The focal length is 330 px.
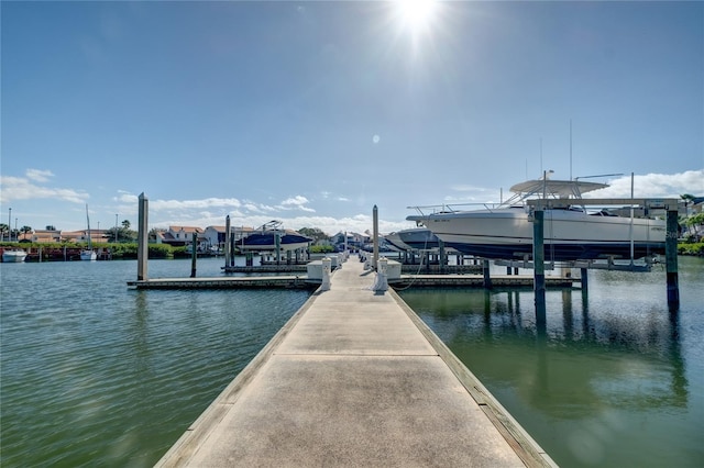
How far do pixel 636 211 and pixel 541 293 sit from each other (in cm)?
620

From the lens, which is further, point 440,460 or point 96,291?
point 96,291

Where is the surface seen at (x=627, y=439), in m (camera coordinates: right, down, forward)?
(3.98, 2.98, 4.75)

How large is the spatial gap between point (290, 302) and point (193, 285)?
25.0 feet

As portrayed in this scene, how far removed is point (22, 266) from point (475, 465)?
197ft

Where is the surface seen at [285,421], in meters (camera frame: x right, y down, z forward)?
(-0.68, 1.91, 3.34)

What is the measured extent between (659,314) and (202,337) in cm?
1673

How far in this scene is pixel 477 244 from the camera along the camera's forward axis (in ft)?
49.6

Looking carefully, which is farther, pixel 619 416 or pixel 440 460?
pixel 619 416

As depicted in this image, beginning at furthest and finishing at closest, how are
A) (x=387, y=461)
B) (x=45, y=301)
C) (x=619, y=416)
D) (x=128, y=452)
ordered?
(x=45, y=301), (x=619, y=416), (x=128, y=452), (x=387, y=461)

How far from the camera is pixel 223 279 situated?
1983cm

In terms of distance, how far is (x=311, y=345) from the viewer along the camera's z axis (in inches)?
237

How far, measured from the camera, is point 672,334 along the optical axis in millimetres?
10266

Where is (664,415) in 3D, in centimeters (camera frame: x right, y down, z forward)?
(523, 304, 550)

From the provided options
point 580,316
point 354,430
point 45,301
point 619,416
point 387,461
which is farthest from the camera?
point 45,301

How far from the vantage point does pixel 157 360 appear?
25.4 ft

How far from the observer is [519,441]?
298cm

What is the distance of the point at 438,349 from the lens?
223 inches

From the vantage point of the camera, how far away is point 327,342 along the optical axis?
20.4ft

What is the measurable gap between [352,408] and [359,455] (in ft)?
2.74

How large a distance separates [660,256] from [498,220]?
22.9 feet

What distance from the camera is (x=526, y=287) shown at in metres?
19.5
